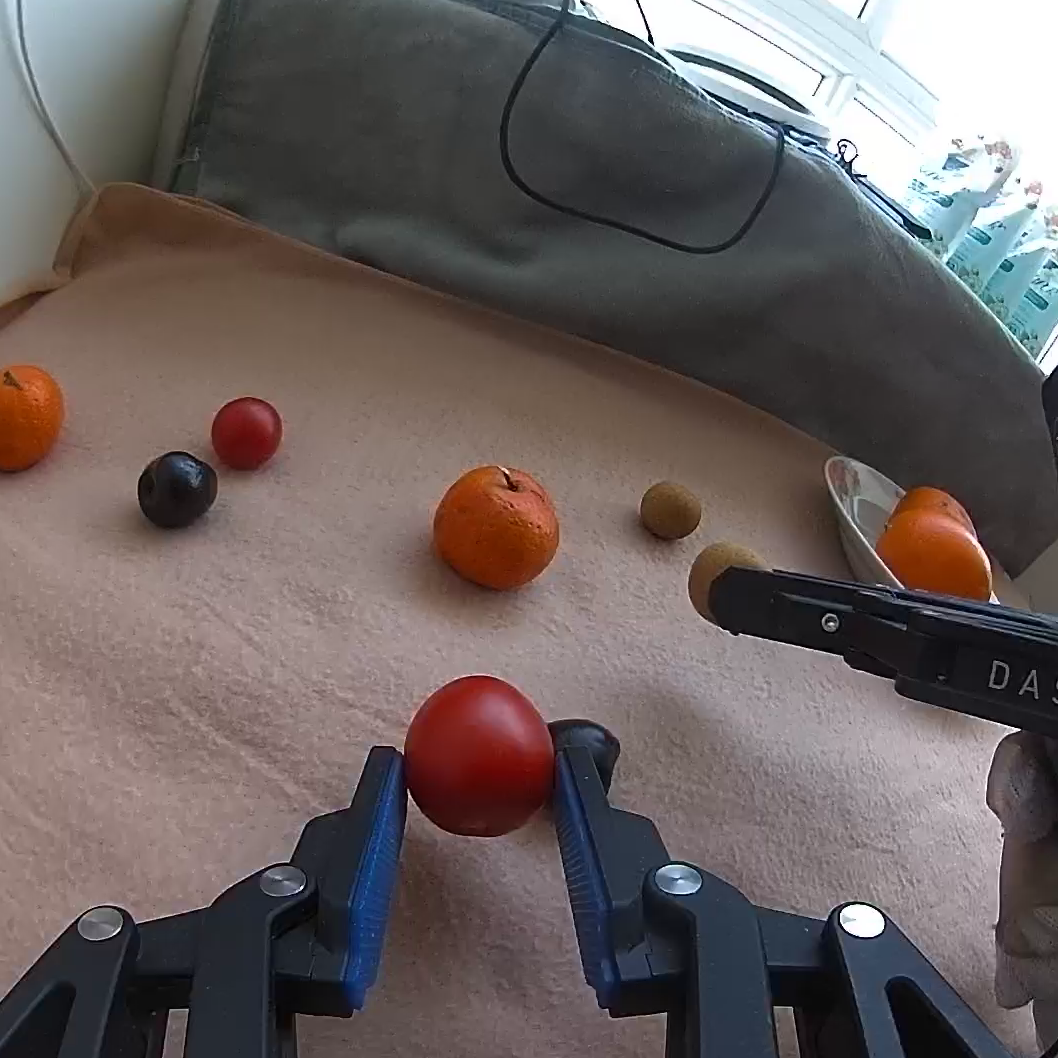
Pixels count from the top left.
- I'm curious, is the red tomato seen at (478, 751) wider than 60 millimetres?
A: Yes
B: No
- B: No
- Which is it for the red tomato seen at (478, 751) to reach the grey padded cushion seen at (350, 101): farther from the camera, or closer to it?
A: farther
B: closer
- A: farther
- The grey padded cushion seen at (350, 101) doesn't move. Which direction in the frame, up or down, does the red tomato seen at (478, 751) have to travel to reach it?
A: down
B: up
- B: up
